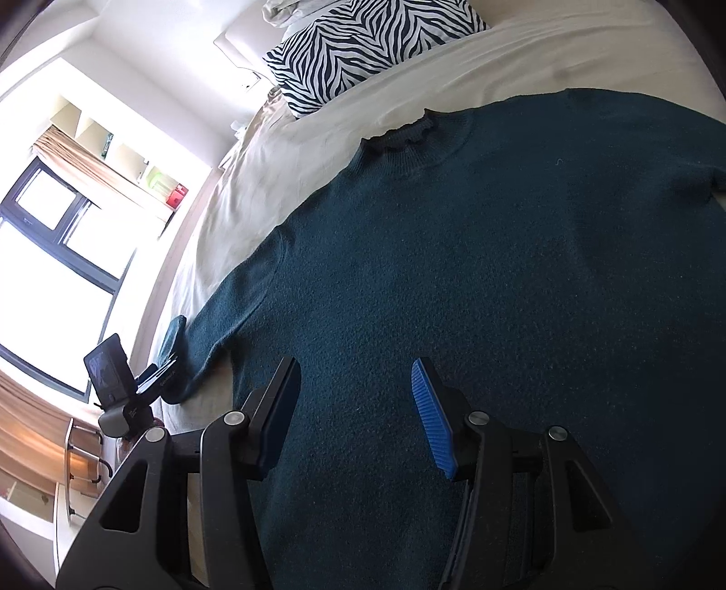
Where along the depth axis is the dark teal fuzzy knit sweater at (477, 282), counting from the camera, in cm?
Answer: roughly 17.2 cm
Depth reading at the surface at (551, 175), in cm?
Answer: roughly 15.5 cm
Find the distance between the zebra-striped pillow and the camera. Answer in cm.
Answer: roughly 51.0 cm
